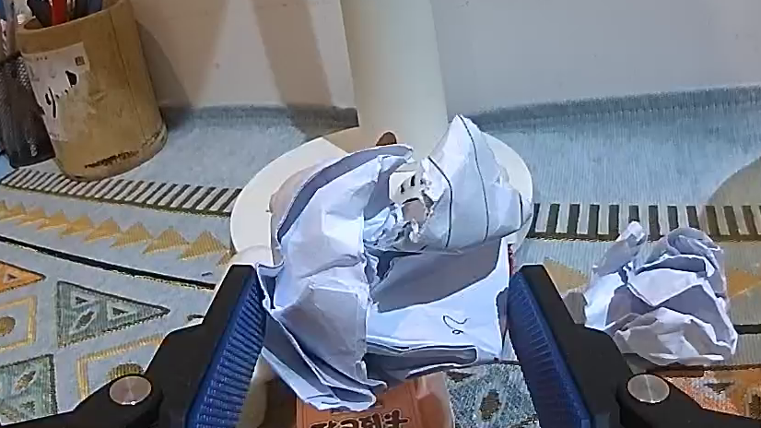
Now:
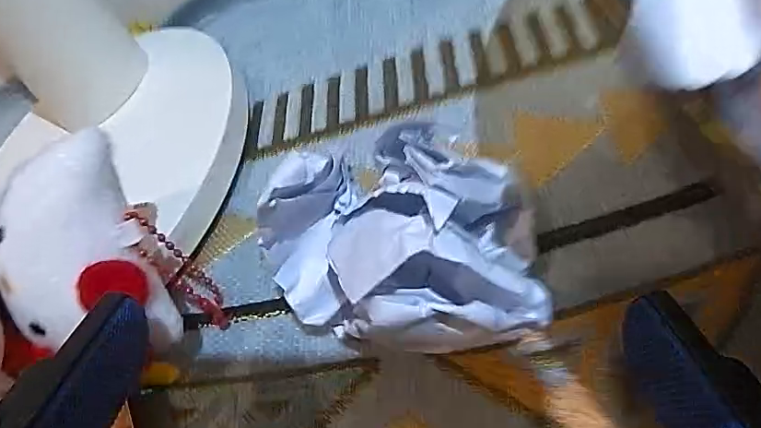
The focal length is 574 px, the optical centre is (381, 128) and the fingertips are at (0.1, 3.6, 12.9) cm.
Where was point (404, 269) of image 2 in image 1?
[684, 295]
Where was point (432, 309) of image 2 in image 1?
[691, 320]
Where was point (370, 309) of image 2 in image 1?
[657, 314]
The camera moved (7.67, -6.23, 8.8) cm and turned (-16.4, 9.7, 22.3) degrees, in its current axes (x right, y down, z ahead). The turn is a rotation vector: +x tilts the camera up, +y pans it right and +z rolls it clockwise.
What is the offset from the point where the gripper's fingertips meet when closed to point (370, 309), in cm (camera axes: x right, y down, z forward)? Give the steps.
In image 1: (657, 314)
Lens distortion: large, but it has little effect on this depth
Without the rotation = (657, 314) rotated by (16.4, -9.7, -22.3) degrees = (556, 52)
Disparity in y = 52 − 309 = -257 px
Pixels from centre = 52 − 128 = -76 px
Depth = (focal length × move down − pixels from centre × move ahead) ÷ disparity = (574 × (-6.23) − (-76) × 8.8) ÷ (-257) = (-3576.02 − (-668.8)) ÷ (-257) = -2907.22 ÷ (-257) = 11.3 cm
Right of the camera = (x − centre x) × depth ÷ focal length = (370 − 381) × 11.3 ÷ 574 = -0.2 cm
Down from the camera = (y − centre y) × depth ÷ focal length = (309 − 128) × 11.3 ÷ 574 = 3.6 cm
From the fingertips = (right, down, depth) − fingertips = (-0.2, 3.6, 11.3) − (0.1, 3.6, 12.9) = (-0.3, 0.0, -1.6) cm
Would closing now pinch that exact spot? yes
